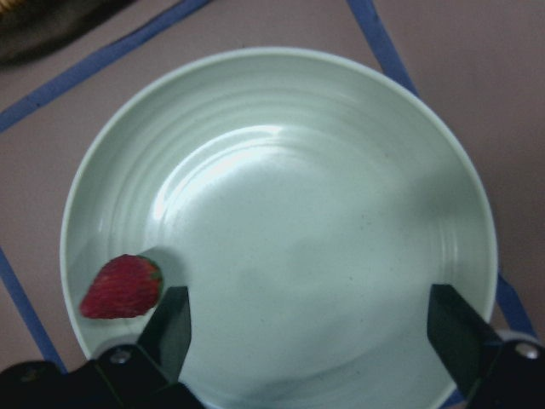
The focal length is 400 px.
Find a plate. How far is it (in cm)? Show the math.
Location: (281, 128)
Endpoints: (61, 228), (494, 228)
Size in pixels = 494 − 61 = 433 px
Actual size ≈ 19.3 cm
Depth = focal length × actual size / size in pixels = 400 × 19.3 / 433 = 17.8 cm
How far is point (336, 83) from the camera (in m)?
0.174
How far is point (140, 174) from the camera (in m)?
0.196
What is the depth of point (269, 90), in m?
0.182
